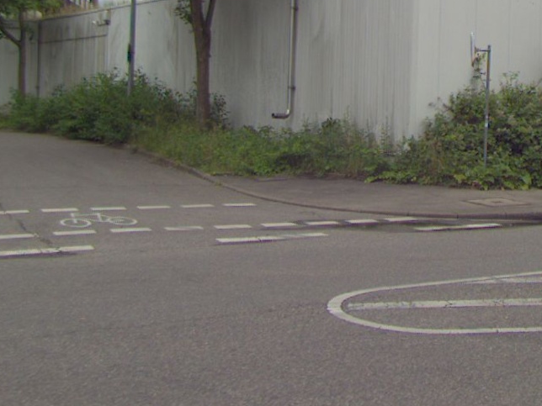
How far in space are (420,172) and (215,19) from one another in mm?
9936

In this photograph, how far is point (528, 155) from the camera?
16.3m

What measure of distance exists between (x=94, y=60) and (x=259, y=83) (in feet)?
37.6

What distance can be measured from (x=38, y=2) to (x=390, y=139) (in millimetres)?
20230

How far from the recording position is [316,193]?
14454 mm

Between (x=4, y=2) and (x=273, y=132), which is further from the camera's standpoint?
(x=4, y=2)

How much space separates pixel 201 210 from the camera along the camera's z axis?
1246 centimetres

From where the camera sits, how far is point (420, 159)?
1667cm

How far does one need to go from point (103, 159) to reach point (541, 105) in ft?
32.2

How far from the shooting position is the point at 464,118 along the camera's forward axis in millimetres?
17521

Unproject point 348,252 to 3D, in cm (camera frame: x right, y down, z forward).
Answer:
(86, 52, 915)

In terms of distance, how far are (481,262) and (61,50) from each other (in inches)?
1144

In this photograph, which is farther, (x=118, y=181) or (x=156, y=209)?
(x=118, y=181)

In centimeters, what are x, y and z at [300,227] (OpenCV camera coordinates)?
(42, 30, 1120)

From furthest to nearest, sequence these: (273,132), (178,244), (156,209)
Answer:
(273,132) → (156,209) → (178,244)

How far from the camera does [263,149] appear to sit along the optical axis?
18.3 meters

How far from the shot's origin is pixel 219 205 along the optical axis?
12903 millimetres

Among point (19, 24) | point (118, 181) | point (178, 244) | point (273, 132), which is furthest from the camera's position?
point (19, 24)

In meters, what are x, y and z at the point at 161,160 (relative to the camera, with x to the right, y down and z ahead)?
(-2.45, -0.96, 19.56)

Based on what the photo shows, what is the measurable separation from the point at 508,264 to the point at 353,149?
31.5 ft

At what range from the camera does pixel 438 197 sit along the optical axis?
1383 cm

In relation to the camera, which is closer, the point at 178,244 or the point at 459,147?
the point at 178,244

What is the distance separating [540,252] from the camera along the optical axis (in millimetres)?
9005
